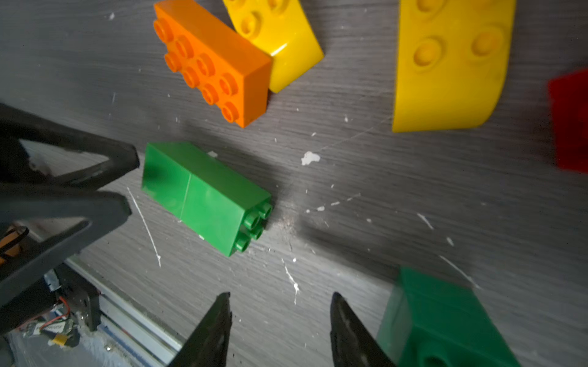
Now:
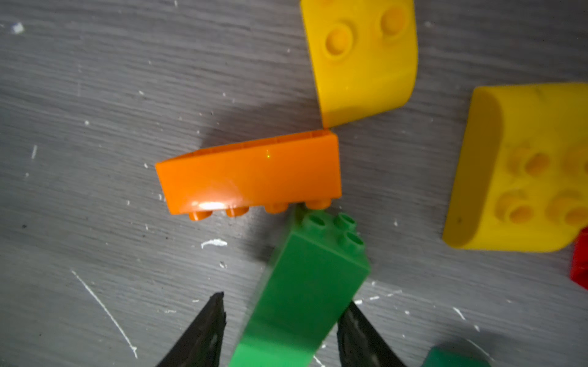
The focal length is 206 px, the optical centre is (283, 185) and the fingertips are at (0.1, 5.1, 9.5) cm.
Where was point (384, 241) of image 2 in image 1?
[337, 139]
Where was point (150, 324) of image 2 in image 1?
[169, 233]
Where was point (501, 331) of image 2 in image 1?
[481, 246]
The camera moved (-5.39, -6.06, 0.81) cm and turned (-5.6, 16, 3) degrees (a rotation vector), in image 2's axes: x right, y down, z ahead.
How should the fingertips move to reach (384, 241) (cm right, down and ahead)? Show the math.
Match in image 1: (337, 139)
Lens distortion: small
With the camera's turn undone = (337, 139) rotated by (5.6, -16, -3) degrees = (276, 118)
Shift in y = 118 − 241 = -123 px
Pixels from centre = 118 − 185 = -67 px
Depth = (focal length × move down − pixels from centre × move ahead) ÷ shift = (206 × (-6.06) − (-67) × 0.81) ÷ (-123) = (-1248.36 − (-54.27)) ÷ (-123) = -1194.09 ÷ (-123) = 9.7 cm
Right of the camera ≈ 4.8 cm
Down from the camera ≈ 2.5 cm
Offset = (right, down, depth) − fingertips = (4.8, 2.5, 9.7) − (0.1, 5.1, 9.5) = (4.7, -2.6, 0.2) cm
Between the fingers? no
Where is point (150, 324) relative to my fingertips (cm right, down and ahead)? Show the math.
Match in image 1: (169, 233)
Lens distortion: small
With the camera's turn undone = (169, 233) rotated by (5.6, -16, -3) degrees = (84, 229)
Shift in y = 229 − 324 = -95 px
Pixels from centre = 229 − 185 = 44 px
Depth = (focal length × move down − pixels from centre × move ahead) ÷ shift = (206 × (-6.06) − 44 × 0.81) ÷ (-95) = (-1248.36 − 35.64) ÷ (-95) = -1284 ÷ (-95) = 13.5 cm
Right of the camera ≈ -8.6 cm
Down from the camera ≈ 8.5 cm
Offset = (right, down, depth) − fingertips = (-8.6, 8.5, 13.5) − (0.1, 5.1, 9.5) = (-8.7, 3.4, 4.0) cm
Between the fingers? no
